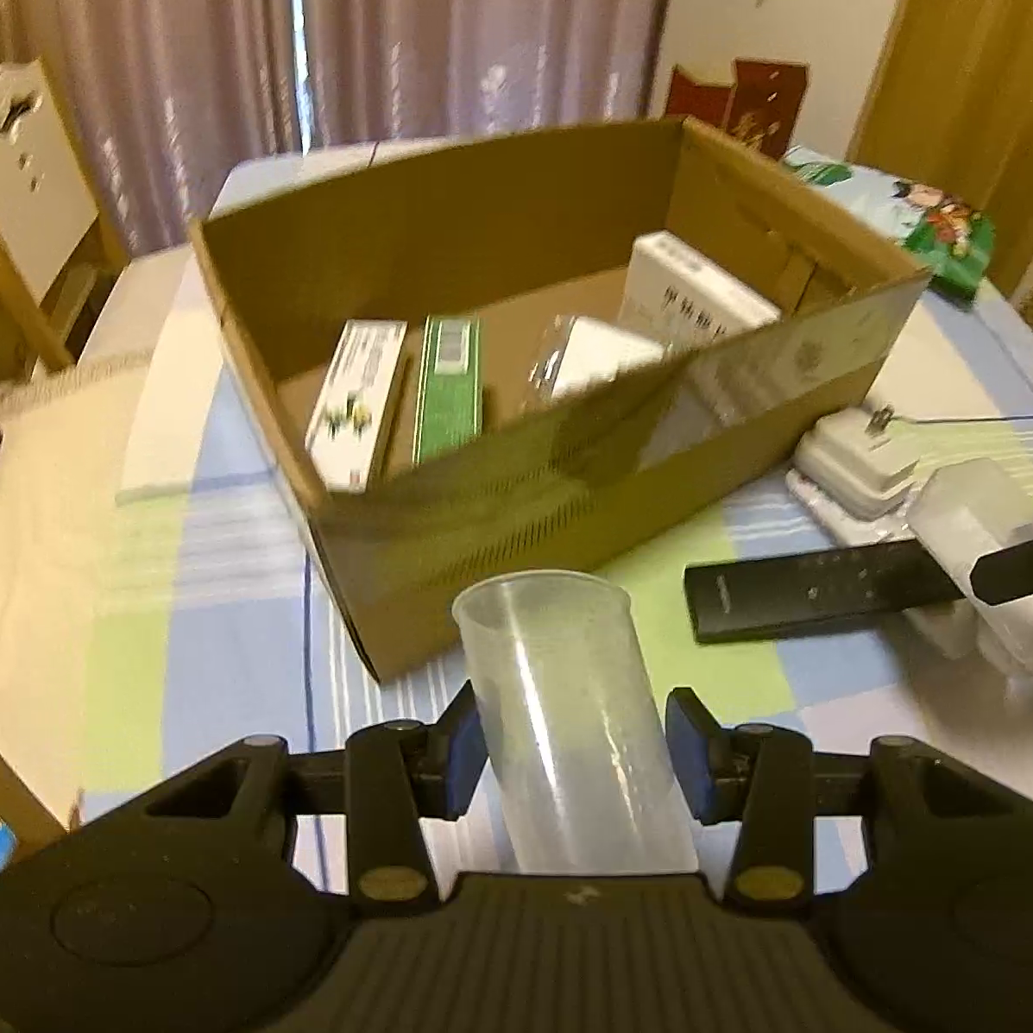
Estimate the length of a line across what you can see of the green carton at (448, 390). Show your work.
Physical span: about 3.2 cm
Edge pixels: (416, 388), (483, 393)
Apparent span = sqrt((483 - 416)^2 + (393 - 388)^2) = 67 px
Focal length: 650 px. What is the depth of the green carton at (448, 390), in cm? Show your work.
Distance = focal length * physical span / apparent span = 650 * 3.2 / 67 = 31.0 cm
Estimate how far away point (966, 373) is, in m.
0.454
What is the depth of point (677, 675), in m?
0.283
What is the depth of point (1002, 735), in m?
0.278
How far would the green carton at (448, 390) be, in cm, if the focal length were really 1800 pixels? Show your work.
Distance = focal length * physical span / apparent span = 1800 * 3.2 / 67 = 86.0 cm
